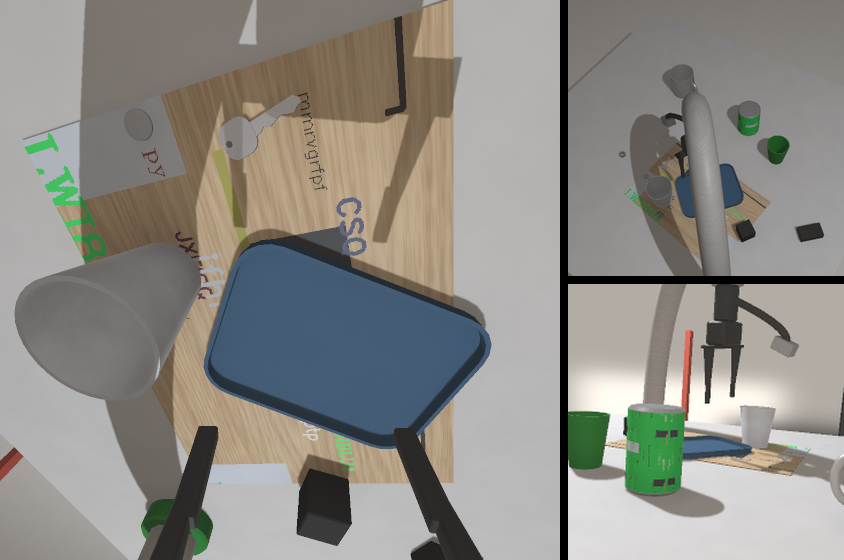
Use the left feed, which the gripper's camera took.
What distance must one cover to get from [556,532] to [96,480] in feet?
1.742

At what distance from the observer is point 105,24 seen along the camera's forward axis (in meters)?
0.170

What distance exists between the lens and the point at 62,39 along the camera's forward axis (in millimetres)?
176

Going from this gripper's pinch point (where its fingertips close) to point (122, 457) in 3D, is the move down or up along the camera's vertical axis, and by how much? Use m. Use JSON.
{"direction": "down", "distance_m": 0.141}

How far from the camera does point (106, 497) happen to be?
39.8 cm

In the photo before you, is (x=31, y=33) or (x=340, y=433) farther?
(x=340, y=433)

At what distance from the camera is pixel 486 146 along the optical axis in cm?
17.0

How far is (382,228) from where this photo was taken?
0.196 meters

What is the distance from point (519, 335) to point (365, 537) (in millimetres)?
312

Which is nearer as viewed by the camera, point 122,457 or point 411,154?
point 411,154

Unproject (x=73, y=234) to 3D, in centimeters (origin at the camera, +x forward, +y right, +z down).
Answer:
(23.0, -16.1, -3.5)

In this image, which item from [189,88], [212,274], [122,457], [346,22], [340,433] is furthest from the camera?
[122,457]

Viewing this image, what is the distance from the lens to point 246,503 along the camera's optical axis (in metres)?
0.359

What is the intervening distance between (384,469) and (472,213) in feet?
0.848

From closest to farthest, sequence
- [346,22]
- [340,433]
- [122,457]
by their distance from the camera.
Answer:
[346,22] → [340,433] → [122,457]

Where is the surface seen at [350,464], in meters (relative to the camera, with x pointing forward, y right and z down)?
(0.300, 0.072, 0.188)

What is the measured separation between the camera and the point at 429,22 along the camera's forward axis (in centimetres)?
14.9

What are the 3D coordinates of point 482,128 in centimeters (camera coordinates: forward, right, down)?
(16.7, 11.5, -8.6)

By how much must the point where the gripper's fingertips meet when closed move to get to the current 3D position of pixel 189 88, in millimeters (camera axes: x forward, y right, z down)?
(38, -66, -186)

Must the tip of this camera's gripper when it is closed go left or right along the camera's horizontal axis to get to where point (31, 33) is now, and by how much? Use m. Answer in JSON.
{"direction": "left", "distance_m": 0.161}

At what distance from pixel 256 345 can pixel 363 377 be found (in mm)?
94

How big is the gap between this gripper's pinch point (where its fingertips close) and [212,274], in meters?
0.134

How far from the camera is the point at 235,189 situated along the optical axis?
198 mm

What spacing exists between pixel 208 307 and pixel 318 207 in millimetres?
119

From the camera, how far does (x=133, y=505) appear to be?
39.7cm

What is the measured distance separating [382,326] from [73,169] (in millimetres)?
251

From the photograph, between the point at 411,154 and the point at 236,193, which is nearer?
the point at 411,154
